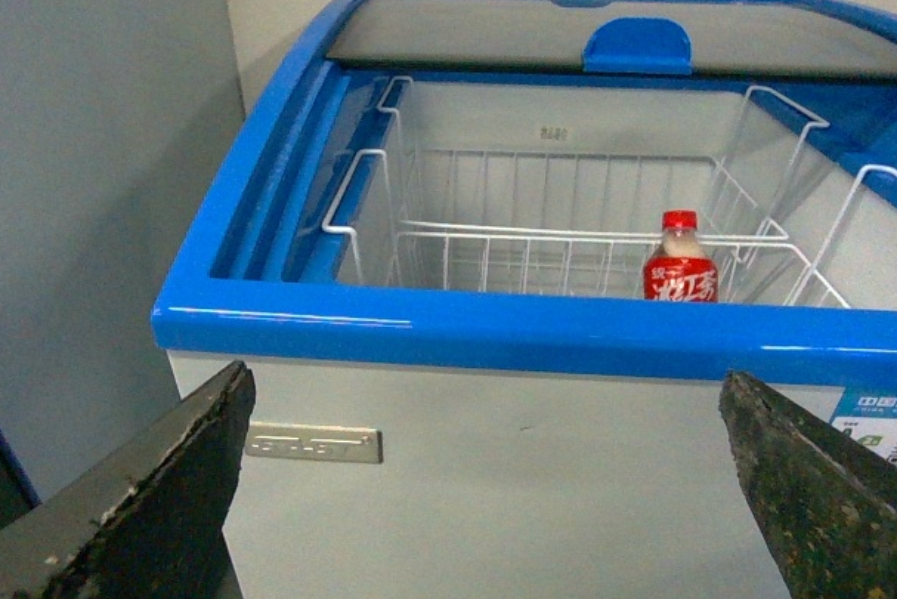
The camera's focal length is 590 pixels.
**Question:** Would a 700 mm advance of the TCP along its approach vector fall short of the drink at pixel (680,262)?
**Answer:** no

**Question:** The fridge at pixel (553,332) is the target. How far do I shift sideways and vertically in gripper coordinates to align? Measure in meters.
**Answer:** right by 0.041 m / down by 0.078 m

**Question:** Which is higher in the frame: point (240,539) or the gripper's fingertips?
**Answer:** the gripper's fingertips

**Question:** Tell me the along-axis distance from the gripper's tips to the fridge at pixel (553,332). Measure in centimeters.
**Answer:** 12.2 cm

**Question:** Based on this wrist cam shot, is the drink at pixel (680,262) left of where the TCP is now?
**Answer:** no

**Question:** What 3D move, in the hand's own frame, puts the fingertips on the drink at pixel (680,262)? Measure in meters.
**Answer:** right by 0.182 m / down by 0.156 m / forward by 0.317 m

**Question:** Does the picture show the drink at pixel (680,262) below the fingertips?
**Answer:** no

